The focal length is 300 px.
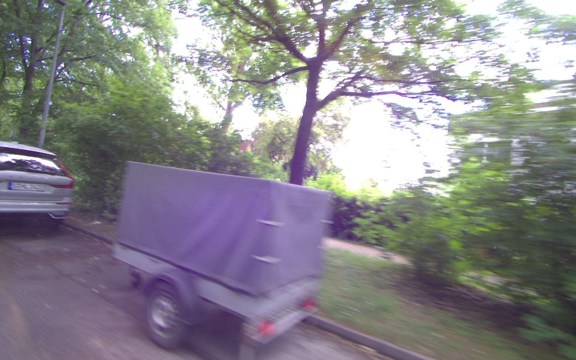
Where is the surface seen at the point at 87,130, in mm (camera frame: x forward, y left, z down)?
(7751, 5281, -1441)

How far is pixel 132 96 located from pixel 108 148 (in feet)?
4.35

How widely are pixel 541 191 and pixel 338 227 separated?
25.6 ft

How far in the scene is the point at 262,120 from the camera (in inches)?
696

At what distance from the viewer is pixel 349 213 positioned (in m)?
10.9

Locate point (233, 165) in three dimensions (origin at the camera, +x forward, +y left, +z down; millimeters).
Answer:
(7466, 1410, -559)

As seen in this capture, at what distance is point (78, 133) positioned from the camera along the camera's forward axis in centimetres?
711

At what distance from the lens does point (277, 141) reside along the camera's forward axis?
17.2 metres

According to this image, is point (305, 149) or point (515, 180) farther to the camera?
point (305, 149)

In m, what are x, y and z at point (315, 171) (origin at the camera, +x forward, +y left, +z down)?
(21.77, -1.89, -1.17)

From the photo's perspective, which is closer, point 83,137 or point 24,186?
point 24,186

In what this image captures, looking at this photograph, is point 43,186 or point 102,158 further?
point 102,158

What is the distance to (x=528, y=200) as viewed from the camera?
383 cm

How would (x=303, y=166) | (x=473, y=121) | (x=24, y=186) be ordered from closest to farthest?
(x=473, y=121) < (x=24, y=186) < (x=303, y=166)

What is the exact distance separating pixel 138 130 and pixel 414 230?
737 centimetres

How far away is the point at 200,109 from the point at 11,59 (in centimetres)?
762

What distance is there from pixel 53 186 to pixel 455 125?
6.90 m

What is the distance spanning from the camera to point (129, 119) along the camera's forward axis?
294 inches

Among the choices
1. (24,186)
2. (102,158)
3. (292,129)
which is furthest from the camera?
(292,129)

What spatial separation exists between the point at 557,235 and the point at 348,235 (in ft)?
27.0

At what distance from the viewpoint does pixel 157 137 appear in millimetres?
7380

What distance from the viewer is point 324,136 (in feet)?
54.7

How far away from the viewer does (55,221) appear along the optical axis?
6201 mm
